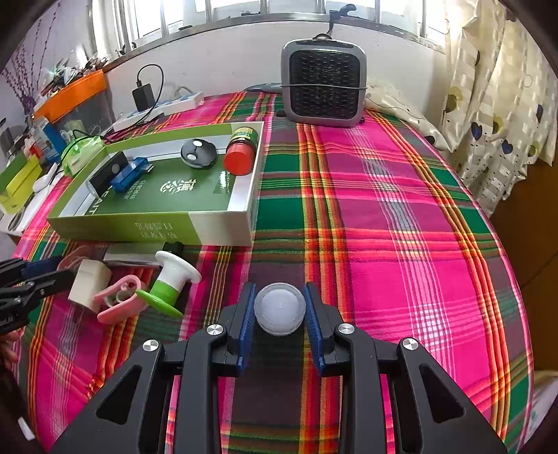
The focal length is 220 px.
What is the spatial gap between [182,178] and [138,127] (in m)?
0.35

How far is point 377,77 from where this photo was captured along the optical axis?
39.3cm

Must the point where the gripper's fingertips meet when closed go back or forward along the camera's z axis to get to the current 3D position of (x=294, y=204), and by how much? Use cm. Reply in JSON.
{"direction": "forward", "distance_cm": 4.8}

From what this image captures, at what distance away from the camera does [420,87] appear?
1.249 ft

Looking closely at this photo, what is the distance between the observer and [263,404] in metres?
0.09

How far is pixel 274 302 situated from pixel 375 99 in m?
0.42

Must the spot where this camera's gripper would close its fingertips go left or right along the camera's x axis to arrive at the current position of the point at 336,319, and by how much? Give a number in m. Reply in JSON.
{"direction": "right", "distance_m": 0.025}

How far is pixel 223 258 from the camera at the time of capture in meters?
0.15

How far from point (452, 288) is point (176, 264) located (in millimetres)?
190

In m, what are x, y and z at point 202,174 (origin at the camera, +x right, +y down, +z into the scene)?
(-0.078, -0.063, 0.209)

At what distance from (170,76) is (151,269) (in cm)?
58.3

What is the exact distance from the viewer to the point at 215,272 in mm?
140

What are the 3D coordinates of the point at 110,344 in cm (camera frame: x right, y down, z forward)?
(-11.9, 7.8, 10.3)

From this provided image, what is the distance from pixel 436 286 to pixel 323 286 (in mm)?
87

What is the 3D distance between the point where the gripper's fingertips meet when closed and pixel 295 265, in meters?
0.02

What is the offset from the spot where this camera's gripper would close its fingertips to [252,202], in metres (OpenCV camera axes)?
(-0.018, -0.059, 0.017)

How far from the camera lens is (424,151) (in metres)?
0.24

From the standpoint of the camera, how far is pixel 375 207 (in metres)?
0.17

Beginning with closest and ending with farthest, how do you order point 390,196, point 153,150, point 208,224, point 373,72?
1. point 208,224
2. point 390,196
3. point 153,150
4. point 373,72

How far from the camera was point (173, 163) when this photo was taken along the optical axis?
0.741ft

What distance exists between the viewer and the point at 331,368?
0.216ft

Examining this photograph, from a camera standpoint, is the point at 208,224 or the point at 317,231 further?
the point at 317,231

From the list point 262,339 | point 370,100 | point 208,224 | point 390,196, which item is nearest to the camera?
point 262,339

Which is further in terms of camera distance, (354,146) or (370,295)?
(354,146)

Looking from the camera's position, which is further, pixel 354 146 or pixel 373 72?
pixel 373 72

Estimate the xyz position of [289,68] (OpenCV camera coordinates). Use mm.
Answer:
(16, -217, 219)

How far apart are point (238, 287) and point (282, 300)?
3.6cm
